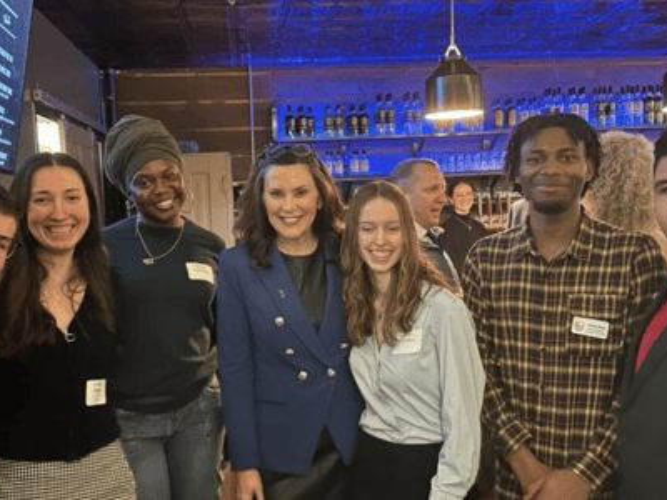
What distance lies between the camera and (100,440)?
1.89m

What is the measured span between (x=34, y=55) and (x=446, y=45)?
4082 mm

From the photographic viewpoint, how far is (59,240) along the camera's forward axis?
198cm

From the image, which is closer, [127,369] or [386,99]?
[127,369]

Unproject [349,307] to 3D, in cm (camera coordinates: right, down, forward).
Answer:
(5, 18, 205)

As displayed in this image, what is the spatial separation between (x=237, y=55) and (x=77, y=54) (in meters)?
1.60

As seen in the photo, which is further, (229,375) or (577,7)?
(577,7)

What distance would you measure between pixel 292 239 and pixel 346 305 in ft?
0.94

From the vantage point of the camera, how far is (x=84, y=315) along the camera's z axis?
1.96 meters

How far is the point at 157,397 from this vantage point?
229 cm

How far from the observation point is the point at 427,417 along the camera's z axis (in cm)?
193

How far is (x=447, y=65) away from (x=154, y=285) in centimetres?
251

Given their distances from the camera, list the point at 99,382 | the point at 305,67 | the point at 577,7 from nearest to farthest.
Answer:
the point at 99,382
the point at 577,7
the point at 305,67

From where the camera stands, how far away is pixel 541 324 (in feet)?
6.60

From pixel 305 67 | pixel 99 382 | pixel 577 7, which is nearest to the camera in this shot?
pixel 99 382

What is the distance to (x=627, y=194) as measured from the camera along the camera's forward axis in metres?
2.57

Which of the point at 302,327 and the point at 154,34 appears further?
the point at 154,34

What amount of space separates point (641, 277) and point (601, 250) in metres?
0.13

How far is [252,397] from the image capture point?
2097 millimetres

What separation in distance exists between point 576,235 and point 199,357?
4.47ft

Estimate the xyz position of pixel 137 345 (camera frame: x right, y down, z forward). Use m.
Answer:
(-0.68, 0.33, 2.29)

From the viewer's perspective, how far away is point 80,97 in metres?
6.00

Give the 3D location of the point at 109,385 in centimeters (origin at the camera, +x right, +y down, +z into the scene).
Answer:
(-68, 41, 197)
